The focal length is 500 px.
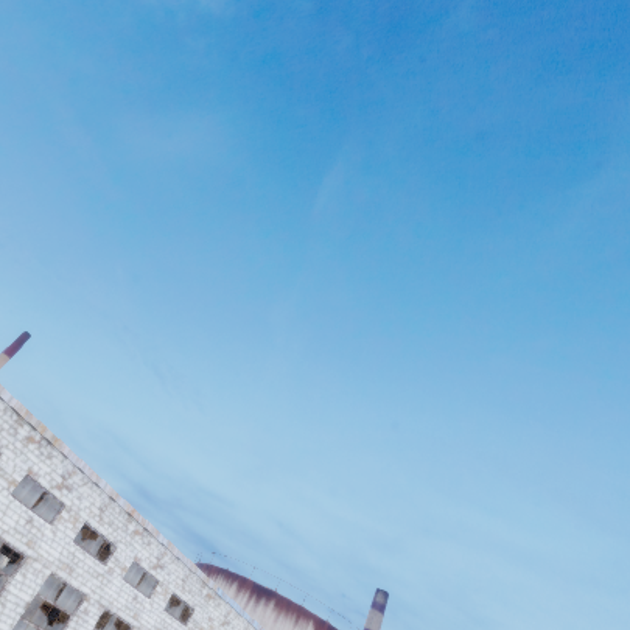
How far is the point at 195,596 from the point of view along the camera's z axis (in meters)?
31.2

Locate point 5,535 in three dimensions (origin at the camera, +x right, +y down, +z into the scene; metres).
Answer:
(-13.48, 9.60, 20.25)

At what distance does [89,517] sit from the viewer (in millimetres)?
23976

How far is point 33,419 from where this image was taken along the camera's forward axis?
20955 mm

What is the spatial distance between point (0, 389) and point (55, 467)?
16.0ft

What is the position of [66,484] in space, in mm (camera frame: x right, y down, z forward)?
(-12056, 8185, 22755)

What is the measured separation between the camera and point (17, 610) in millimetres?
20849

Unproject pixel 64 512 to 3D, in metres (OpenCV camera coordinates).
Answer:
(-12.12, 9.52, 22.73)

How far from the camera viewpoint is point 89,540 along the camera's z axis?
38.1 metres

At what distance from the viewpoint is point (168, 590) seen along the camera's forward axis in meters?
29.1

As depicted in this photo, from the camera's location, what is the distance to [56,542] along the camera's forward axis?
2242cm

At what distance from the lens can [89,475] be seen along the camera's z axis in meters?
23.6

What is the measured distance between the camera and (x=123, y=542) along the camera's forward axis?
2595cm

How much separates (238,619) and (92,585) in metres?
14.9
